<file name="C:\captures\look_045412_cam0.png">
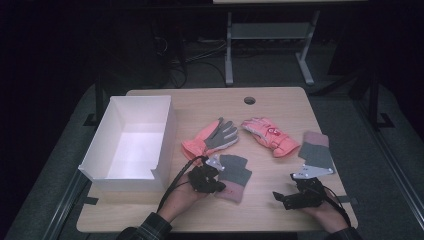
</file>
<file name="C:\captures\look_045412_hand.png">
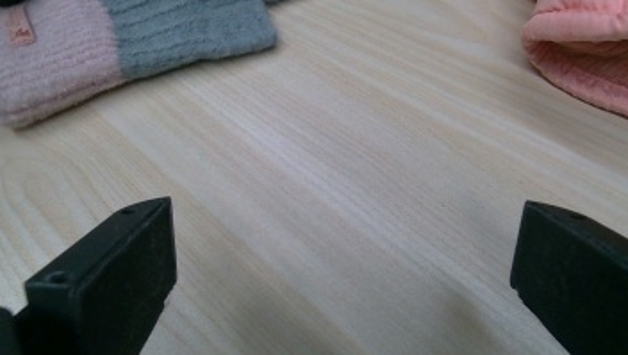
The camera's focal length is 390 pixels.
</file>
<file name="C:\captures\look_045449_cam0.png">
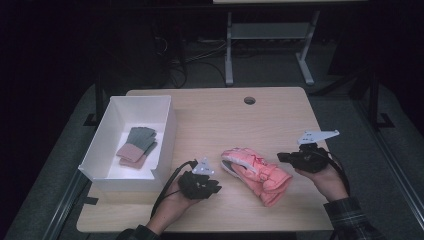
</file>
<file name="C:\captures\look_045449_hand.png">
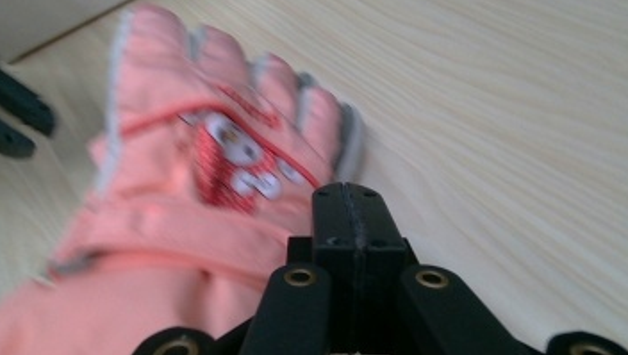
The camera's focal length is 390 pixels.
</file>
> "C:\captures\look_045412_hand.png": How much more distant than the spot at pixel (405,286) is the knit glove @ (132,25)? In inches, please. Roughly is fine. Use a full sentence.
With the spot at pixel (405,286) set to zero depth, the knit glove @ (132,25) sits at 2 inches.
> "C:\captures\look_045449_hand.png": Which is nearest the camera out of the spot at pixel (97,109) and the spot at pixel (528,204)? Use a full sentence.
Of the spot at pixel (97,109) and the spot at pixel (528,204), the shallower in depth is the spot at pixel (528,204).
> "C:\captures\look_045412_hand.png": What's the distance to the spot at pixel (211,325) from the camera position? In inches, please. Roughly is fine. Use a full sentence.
The spot at pixel (211,325) has a depth from the camera of 4 inches.
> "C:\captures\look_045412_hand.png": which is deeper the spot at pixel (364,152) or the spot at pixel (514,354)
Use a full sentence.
Given the spot at pixel (364,152) and the spot at pixel (514,354), the farther one from the lens is the spot at pixel (364,152).
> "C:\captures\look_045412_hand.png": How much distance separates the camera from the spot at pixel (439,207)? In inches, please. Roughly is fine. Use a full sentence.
The spot at pixel (439,207) appears at a camera distance of 5 inches.
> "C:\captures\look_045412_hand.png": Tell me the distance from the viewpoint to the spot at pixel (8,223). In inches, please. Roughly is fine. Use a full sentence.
Looking through the camera, the spot at pixel (8,223) is about 5 inches away.
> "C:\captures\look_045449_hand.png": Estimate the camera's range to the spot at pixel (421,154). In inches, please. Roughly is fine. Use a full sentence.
The depth of the spot at pixel (421,154) is 9 inches.
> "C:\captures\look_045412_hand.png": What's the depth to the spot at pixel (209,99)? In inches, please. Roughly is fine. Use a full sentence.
The camera is separated from the spot at pixel (209,99) by 6 inches.
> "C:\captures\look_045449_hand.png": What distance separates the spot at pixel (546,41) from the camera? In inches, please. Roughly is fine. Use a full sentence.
The camera is separated from the spot at pixel (546,41) by 11 inches.
